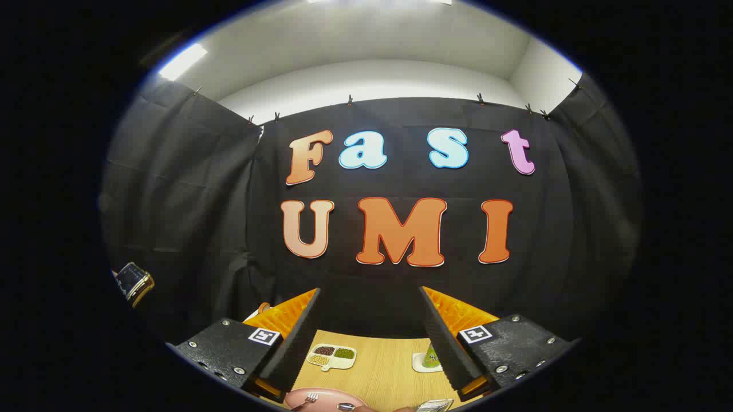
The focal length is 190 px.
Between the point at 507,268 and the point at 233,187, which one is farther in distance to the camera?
the point at 233,187

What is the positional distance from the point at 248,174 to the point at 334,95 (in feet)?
2.479

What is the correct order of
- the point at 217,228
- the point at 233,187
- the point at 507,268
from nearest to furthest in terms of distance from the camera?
the point at 507,268, the point at 217,228, the point at 233,187

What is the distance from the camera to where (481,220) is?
2.186ft

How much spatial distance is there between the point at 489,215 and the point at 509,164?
29.8 centimetres

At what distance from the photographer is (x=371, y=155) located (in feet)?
2.616

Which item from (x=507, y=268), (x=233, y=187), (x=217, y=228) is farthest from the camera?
(x=233, y=187)

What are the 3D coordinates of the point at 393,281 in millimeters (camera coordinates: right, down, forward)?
(91, 322, 722)

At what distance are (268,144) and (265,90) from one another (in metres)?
0.818

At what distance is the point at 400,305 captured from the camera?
0.703 meters

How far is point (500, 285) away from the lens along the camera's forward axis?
615mm

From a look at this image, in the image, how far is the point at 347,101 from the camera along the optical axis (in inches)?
35.33

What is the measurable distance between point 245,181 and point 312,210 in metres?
0.478

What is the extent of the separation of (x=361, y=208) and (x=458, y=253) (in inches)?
17.79

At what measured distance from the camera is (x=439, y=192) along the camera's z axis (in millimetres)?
716

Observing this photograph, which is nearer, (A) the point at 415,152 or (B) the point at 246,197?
(A) the point at 415,152

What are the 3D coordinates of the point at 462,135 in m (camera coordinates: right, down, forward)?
(0.417, -0.412, 0.719)

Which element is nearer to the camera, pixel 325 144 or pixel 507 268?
pixel 507 268

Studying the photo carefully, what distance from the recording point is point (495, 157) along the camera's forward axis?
0.671 metres

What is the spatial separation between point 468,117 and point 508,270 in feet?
2.767

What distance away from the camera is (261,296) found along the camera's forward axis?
0.790 metres

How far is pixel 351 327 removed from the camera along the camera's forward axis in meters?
0.736

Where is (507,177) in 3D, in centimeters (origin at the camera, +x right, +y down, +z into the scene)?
(59.4, -18.1, 65.2)
